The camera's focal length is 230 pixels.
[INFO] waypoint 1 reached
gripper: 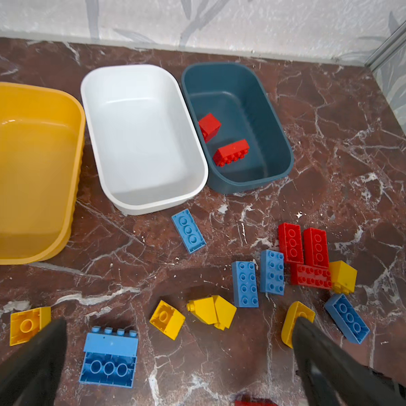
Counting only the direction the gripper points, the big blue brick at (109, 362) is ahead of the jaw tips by 10.9 centimeters.
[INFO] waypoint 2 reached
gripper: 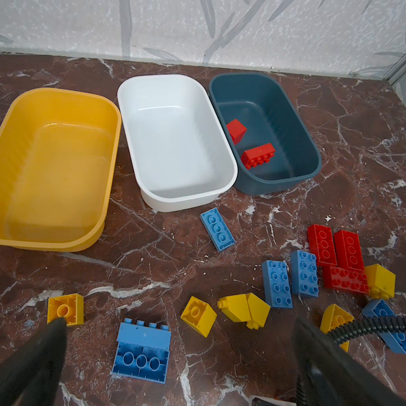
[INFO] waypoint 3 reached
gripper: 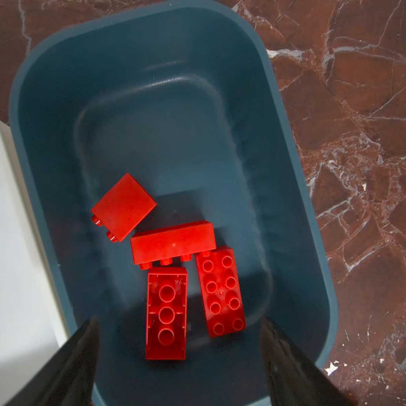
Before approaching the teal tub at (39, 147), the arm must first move 8.9 centimeters to the left and 5.1 centimeters up.
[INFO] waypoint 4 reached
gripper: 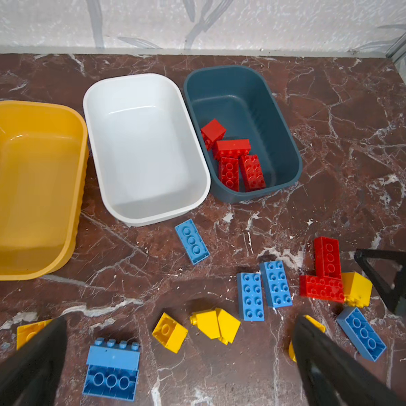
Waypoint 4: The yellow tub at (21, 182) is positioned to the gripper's left.
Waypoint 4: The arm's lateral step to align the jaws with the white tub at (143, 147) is 6.1 centimeters to the left.
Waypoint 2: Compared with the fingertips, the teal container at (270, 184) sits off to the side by 15.3 centimeters to the right.
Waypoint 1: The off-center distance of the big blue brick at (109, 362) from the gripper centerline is 8.4 centimeters to the left.
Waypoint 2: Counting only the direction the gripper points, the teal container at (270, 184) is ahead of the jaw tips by 27.9 centimeters.
